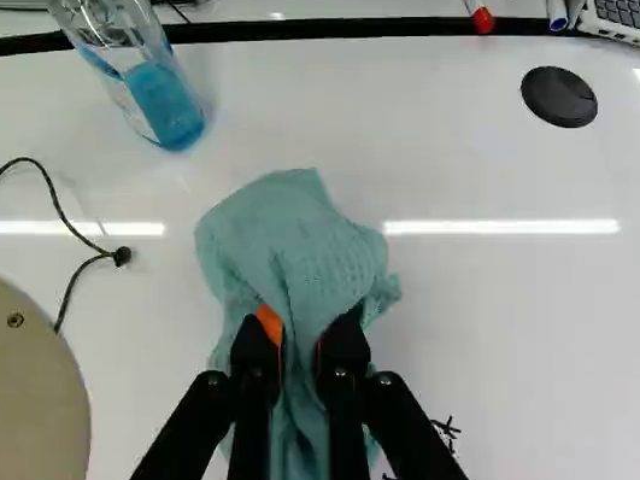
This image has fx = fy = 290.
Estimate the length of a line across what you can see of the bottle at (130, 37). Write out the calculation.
Physical size: about 6.2 cm
Edges: (90, 65), (158, 19)
Size in the image = sqrt((158 - 90)^2 + (65 - 19)^2) = 82 px
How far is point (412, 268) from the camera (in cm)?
27.7
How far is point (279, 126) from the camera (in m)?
0.323
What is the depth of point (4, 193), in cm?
30.2
